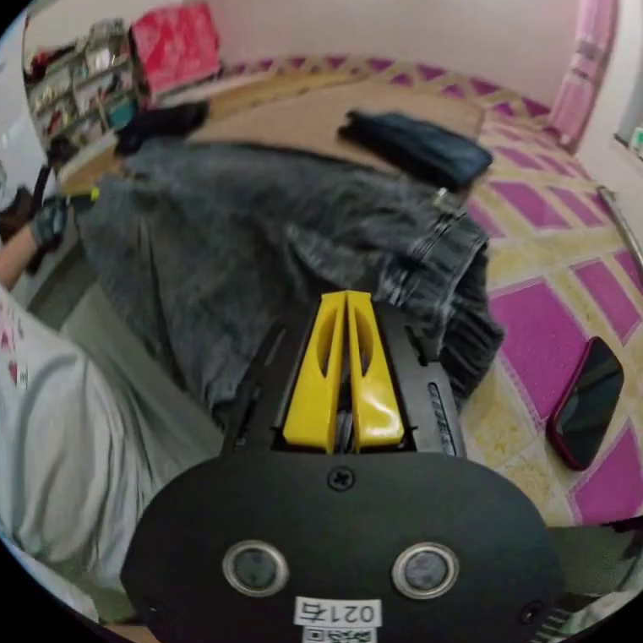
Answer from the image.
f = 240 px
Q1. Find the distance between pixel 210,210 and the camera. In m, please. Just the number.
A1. 0.354

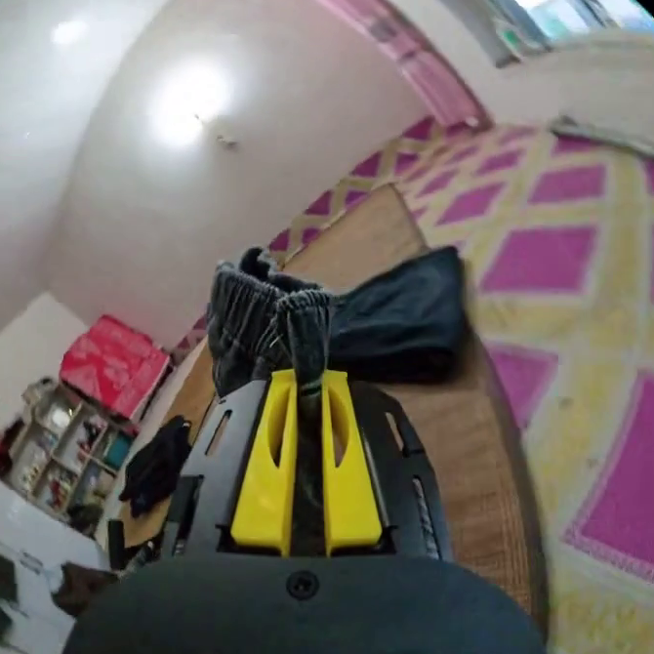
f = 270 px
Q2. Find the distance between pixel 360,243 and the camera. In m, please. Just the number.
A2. 1.089

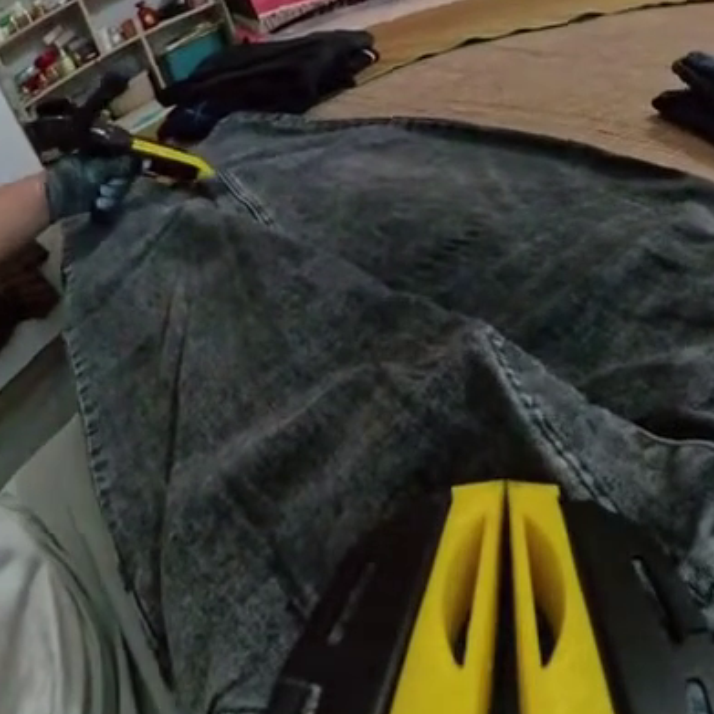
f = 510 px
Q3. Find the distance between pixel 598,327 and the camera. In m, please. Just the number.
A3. 0.238

